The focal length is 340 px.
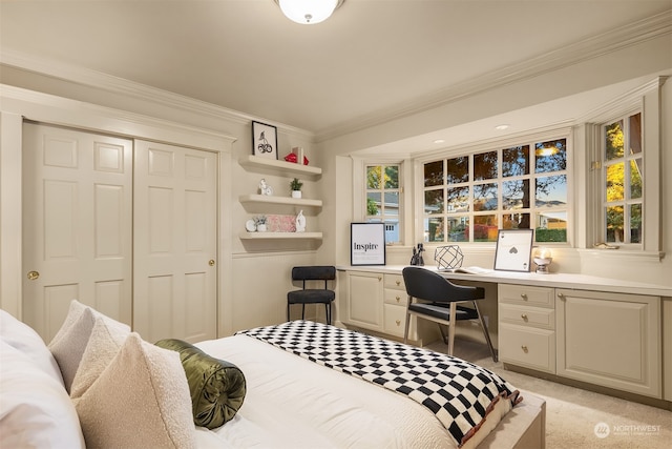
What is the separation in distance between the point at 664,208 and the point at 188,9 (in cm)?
327

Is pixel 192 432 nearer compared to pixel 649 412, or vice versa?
pixel 192 432

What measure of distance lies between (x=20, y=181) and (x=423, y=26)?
2.93m

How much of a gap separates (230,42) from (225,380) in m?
2.09

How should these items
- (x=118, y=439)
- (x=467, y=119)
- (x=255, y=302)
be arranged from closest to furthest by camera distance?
(x=118, y=439) → (x=467, y=119) → (x=255, y=302)

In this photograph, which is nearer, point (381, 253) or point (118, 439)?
point (118, 439)

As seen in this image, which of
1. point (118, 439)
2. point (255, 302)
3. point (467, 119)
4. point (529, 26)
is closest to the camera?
point (118, 439)

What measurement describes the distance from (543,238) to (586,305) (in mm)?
992

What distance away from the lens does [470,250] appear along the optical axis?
12.0 feet

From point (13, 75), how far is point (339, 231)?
3.12 metres

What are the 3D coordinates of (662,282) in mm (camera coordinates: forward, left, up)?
(2248, -2176, -385)

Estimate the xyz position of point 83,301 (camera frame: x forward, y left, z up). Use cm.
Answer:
(268, 201, -61)

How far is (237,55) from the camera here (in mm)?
2410

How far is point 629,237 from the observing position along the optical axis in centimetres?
263

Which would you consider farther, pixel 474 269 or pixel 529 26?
pixel 474 269

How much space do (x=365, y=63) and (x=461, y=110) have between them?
1.03m

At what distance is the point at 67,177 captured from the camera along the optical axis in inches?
103

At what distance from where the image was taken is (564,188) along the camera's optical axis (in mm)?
3146

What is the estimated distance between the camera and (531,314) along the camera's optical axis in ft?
8.69

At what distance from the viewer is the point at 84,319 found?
1.14 metres

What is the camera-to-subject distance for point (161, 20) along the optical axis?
203cm

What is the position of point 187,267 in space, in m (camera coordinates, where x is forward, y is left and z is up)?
(3.24, 1.43, -0.41)

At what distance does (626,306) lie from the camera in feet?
7.35
